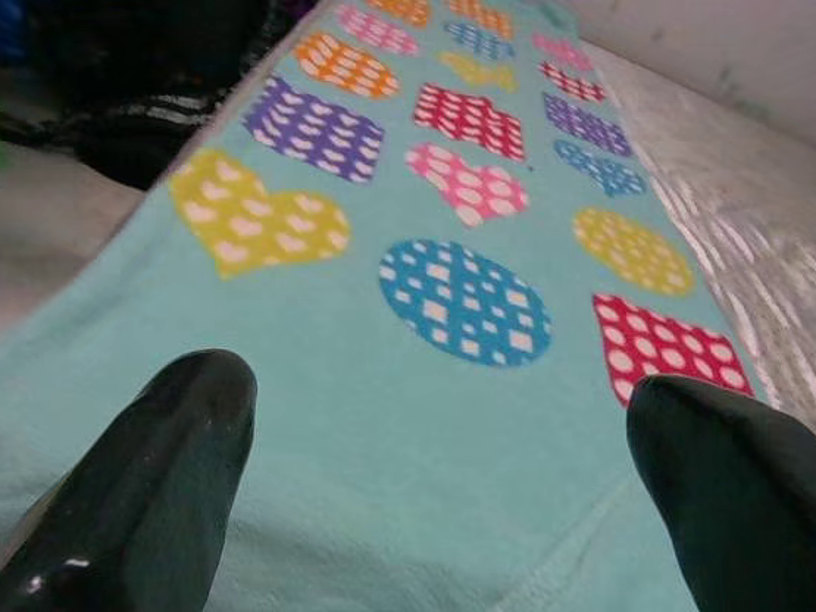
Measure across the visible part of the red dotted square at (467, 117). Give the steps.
True span ≈ 12.7 cm
Opposite edges: (418, 100), (520, 136)
Apparent span = √((520 − 418)² + (136 − 100)²) = 108 px
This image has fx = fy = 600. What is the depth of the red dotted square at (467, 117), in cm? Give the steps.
Distance from the camera = focal length × true span ÷ apparent span = 600 × 12.7 ÷ 108 = 70.6 cm
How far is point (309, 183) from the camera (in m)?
0.453
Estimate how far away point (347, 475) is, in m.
0.282
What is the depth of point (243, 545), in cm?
24.9
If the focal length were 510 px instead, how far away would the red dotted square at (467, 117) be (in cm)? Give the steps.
Distance from the camera = focal length × true span ÷ apparent span = 510 × 12.7 ÷ 108 = 60.0 cm
